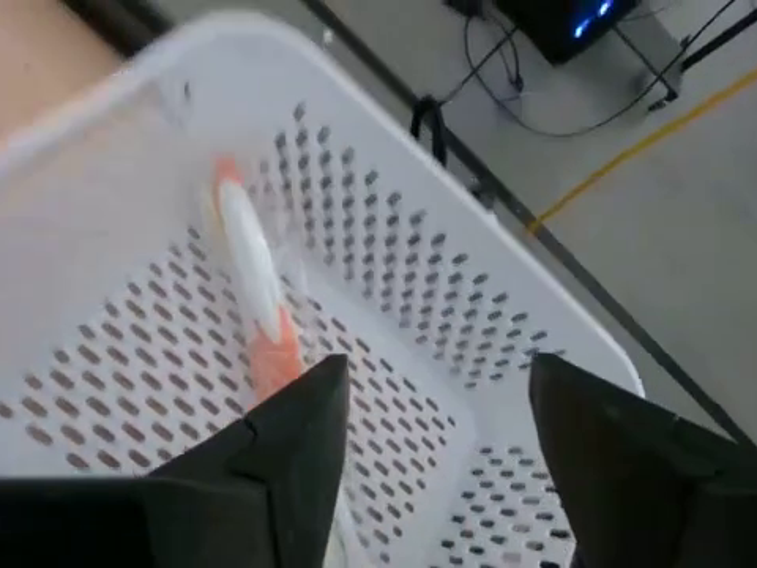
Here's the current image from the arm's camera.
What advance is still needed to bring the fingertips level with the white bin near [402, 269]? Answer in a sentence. The forward distance from the fingertips along the gripper's axis to the white bin near [402, 269] is 92 mm.
